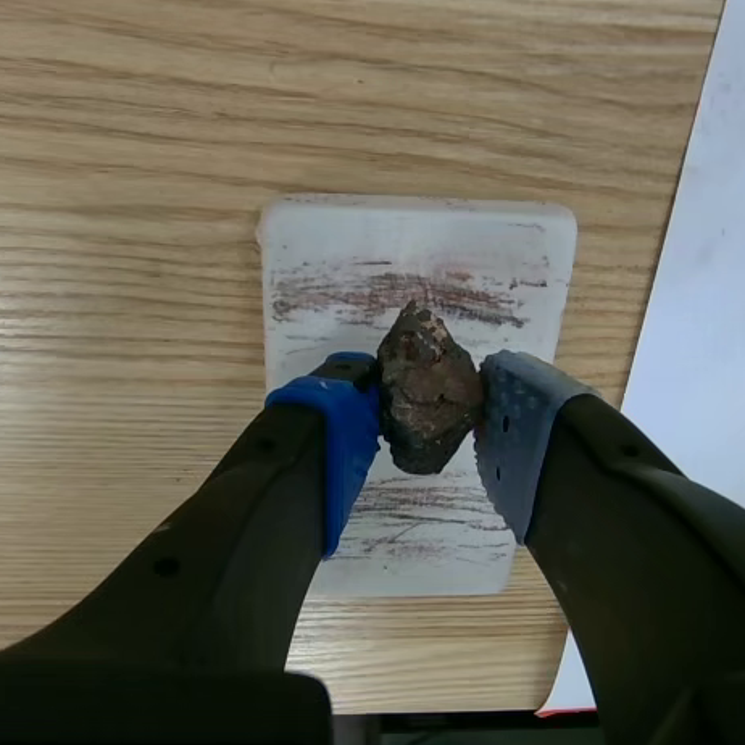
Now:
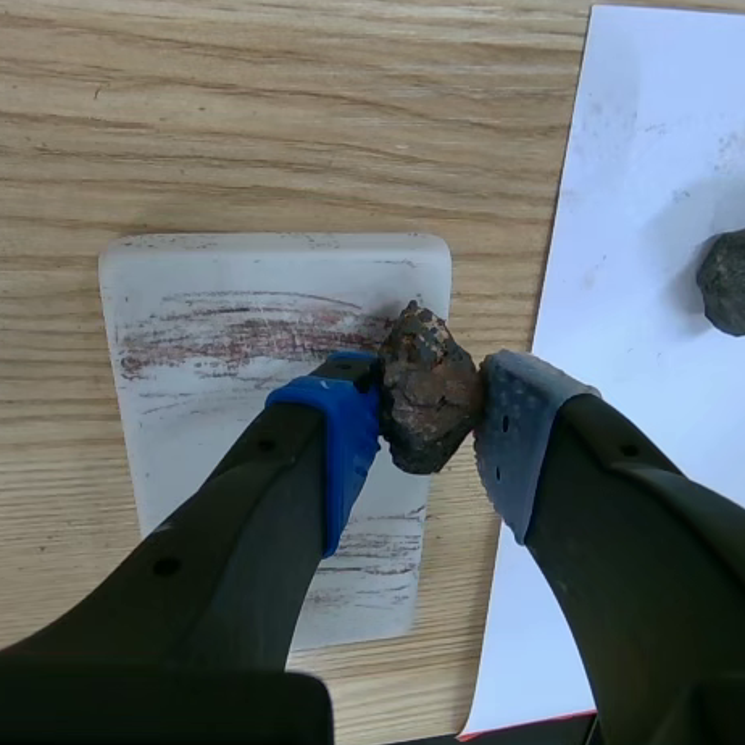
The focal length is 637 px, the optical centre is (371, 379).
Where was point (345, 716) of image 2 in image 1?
[430, 677]
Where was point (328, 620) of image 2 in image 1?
[429, 570]
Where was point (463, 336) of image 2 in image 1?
[577, 305]
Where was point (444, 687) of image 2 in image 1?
[528, 660]
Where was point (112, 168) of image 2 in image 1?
[277, 132]
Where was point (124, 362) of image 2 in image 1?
[276, 304]
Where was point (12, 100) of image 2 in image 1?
[201, 70]
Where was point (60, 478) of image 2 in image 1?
[201, 414]
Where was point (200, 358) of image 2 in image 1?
[342, 306]
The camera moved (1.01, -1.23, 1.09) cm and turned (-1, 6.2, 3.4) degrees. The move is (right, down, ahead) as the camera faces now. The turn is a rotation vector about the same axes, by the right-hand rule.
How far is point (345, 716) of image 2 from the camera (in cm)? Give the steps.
Match in image 1: (430, 677)
Lens distortion: small
Without the rotation = (430, 677) rotated by (1, -6.2, -3.4) degrees = (378, 660)
Parallax in y = 660 - 716 = -56 px
Pixels from centre = 660 - 379 = 281 px
Depth = (focal length * move down - pixels from centre * move ahead) / parallax = (637 * (-1.23) - 281 * 1.09) / (-56) = (-783.51 - 306.29) / (-56) = -1089.8 / (-56) = 19.5 cm
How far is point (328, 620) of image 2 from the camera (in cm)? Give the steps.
Match in image 1: (429, 570)
Lens distortion: small
Without the rotation = (429, 570) rotated by (1, -6.2, -3.4) degrees = (371, 555)
Parallax in y = 555 - 620 = -65 px
Pixels from centre = 555 - 379 = 176 px
Depth = (focal length * move down - pixels from centre * move ahead) / parallax = (637 * (-1.23) - 176 * 1.09) / (-65) = (-783.51 - 191.84) / (-65) = -975.35 / (-65) = 15.0 cm
